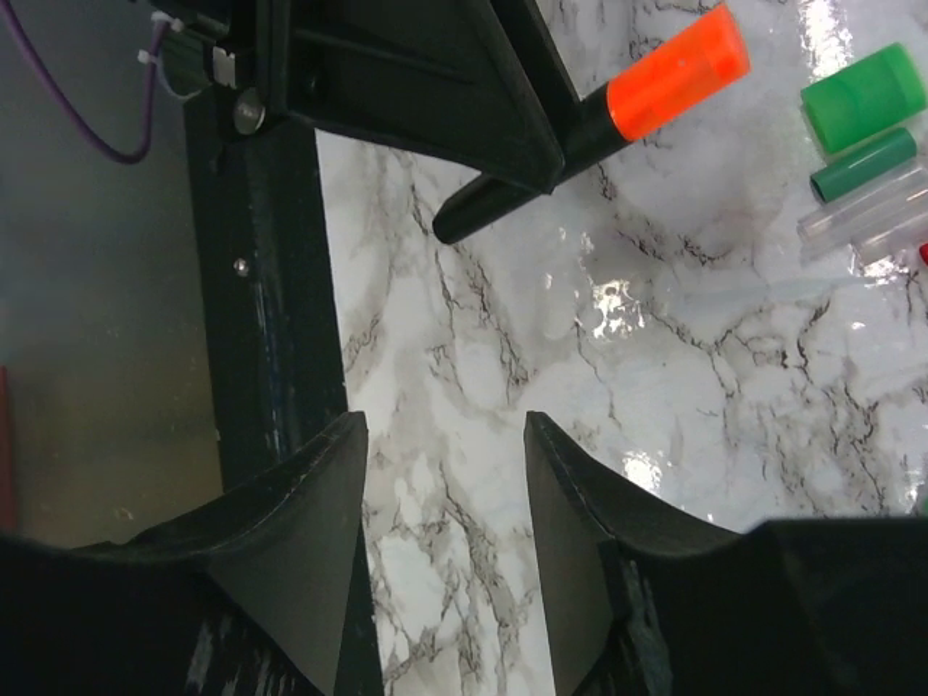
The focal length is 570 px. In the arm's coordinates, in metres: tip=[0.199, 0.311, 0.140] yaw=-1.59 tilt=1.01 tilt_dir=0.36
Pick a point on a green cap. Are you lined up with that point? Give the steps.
Green cap: pixel (867, 97)
Where the gripper would land, going straight down: (595, 400)
Offset right in the image ≈ 0.104 m
Offset up in the image ≈ 0.105 m
Image right, in the arm's axes = (cos(yaw), sin(yaw)) = (cos(-1.59), sin(-1.59)) = (-0.019, -1.000)
Image up, in the arm's axes = (-sin(yaw), cos(yaw)) = (1.000, -0.019)
Move = offset right × image right + offset up × image up = 0.104 × (-0.019, -1.000) + 0.105 × (1.000, -0.019) = (0.103, -0.106) m
Goal = tip + move = (0.199, 0.311) + (0.103, -0.106) = (0.302, 0.205) m
Distance to move = √(0.103² + (-0.106)²) = 0.148 m
Lined up (within 0.02 m)? 0.148 ≥ 0.02, so no
